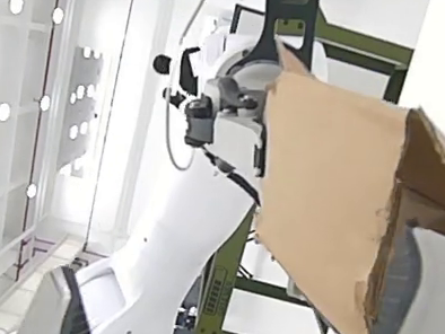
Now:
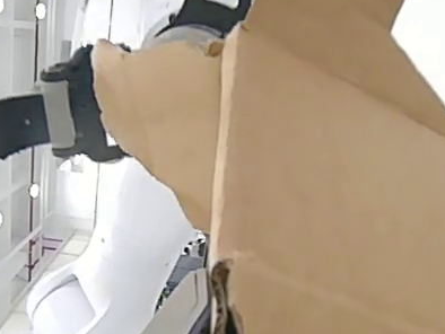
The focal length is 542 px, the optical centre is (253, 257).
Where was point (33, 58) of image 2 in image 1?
[45, 60]
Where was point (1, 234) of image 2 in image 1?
out of view
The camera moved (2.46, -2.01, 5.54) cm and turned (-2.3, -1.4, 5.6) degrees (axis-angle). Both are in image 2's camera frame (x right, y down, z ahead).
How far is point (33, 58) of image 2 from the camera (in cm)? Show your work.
Match in image 1: (45, 60)
Lens distortion: small
With the camera's turn undone = (45, 60) rotated by (2.3, 1.4, -5.6) degrees = (38, 58)
Shift in x = 38 - 33 = 5 px, too small to triangulate
Depth ≈ 670.8 cm
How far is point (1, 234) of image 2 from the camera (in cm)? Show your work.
Match in image 1: out of view, so can't triangulate
Depth ≈ 658.0 cm
